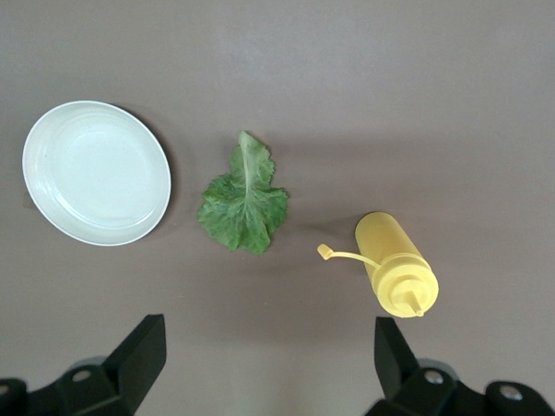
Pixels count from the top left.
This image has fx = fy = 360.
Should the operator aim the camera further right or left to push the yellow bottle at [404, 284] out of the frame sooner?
left

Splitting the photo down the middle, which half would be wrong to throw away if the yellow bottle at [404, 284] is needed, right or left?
right

